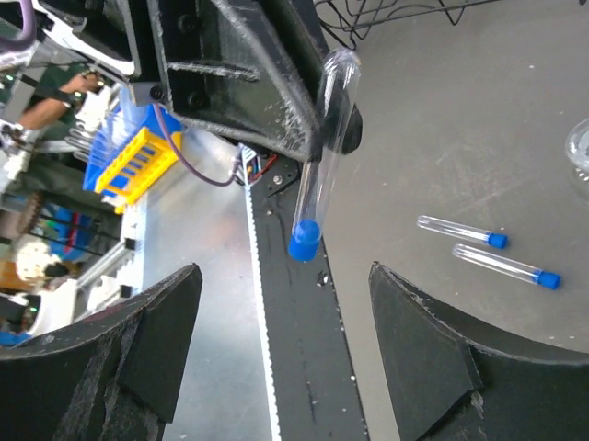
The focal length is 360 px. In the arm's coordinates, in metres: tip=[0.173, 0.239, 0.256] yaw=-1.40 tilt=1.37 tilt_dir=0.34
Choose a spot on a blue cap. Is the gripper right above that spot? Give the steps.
Blue cap: at (306, 238)
Where the gripper would land: (466, 335)
Offset right in the image ≈ 0.010 m, ignoring height (the point only appears left of the landing spot because of the viewpoint)
Offset up in the image ≈ 0.012 m
Image right, in the arm's axes = (cos(yaw), sin(yaw)) = (cos(-1.40), sin(-1.40)) = (0.170, -0.985)
Image up, in the arm's axes = (-sin(yaw), cos(yaw)) = (0.985, 0.170)
Move = offset right * image right + offset up * image up = 0.010 * (0.170, -0.985) + 0.012 * (0.985, 0.170) = (0.014, -0.008) m
Target = tip + move = (0.173, 0.239) + (0.014, -0.008) = (0.187, 0.231) m
Length of the move = sqrt(0.014^2 + (-0.008)^2) = 0.016 m
Lined up (within 0.02 m)? 0.016 < 0.02, so yes
